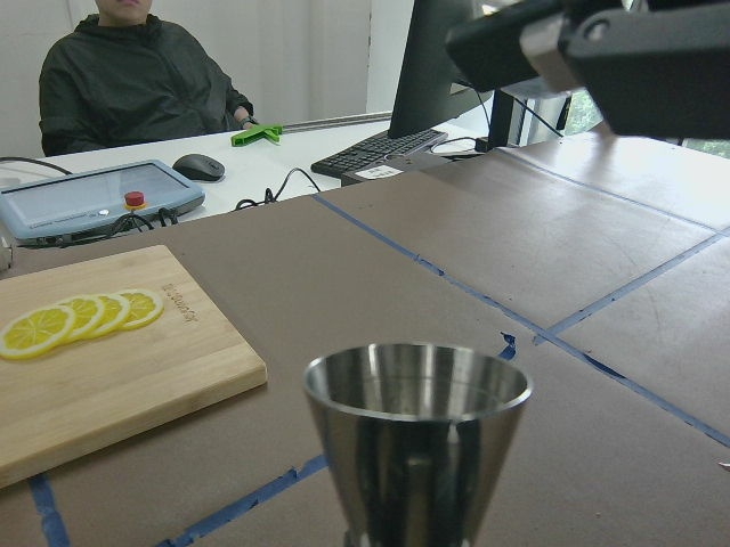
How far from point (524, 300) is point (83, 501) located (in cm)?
41.1

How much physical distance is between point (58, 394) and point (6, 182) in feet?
2.697

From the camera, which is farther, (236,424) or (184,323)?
(184,323)

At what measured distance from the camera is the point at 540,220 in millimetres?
714

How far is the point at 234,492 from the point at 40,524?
10.7 centimetres

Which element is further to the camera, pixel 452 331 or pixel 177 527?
pixel 452 331

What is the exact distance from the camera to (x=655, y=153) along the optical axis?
3.397 ft

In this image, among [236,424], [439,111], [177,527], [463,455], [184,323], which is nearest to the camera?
[463,455]

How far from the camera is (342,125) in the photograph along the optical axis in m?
1.476

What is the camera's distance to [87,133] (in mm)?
1363

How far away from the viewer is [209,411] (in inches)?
14.98

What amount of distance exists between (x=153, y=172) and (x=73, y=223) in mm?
234

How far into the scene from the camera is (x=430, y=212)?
717mm

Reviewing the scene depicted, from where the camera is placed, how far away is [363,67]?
2.252 metres

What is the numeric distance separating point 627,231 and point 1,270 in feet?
2.385

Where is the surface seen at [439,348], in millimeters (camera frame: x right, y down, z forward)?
(24, 23, 173)

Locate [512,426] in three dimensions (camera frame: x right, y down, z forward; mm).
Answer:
(40, 41, 143)

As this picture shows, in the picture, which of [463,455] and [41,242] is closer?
[463,455]

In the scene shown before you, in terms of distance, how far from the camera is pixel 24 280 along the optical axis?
19.04 inches

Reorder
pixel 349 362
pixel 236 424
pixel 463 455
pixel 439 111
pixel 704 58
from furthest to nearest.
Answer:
1. pixel 439 111
2. pixel 236 424
3. pixel 349 362
4. pixel 463 455
5. pixel 704 58

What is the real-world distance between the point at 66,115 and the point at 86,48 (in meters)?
0.189

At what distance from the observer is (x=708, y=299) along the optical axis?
55.7cm

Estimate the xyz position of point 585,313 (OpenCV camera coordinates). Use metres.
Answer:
(0.216, 0.037, 0.521)
